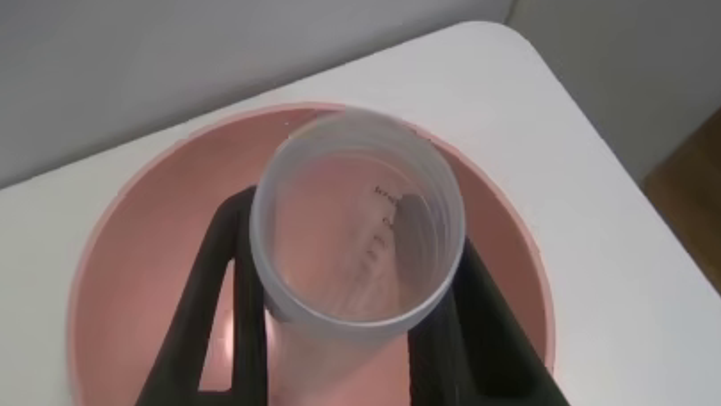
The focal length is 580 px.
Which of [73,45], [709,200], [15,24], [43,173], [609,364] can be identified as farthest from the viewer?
[709,200]

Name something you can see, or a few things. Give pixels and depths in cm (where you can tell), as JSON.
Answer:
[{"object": "pink bowl", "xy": [146, 269], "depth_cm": 20.1}, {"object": "clear tube", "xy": [355, 239]}]

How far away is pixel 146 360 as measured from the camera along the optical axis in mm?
193

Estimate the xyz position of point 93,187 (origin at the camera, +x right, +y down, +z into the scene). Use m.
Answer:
(-0.130, -0.008, 0.268)

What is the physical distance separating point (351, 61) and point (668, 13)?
0.274 meters

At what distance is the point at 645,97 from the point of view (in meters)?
0.595

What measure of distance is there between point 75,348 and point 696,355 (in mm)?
241

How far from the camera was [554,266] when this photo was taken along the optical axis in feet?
0.875

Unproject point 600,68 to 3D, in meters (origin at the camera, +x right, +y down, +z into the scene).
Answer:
(0.185, -0.104, 0.487)

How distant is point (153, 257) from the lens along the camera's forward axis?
20.4 centimetres

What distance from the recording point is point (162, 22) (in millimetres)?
236

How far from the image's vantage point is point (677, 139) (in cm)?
79.4

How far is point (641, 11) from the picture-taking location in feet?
1.432

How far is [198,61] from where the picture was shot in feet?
0.866

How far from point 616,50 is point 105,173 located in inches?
15.24

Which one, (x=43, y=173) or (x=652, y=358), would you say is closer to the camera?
(x=652, y=358)

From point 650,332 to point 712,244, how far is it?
944 mm

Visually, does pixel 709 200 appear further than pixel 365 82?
Yes
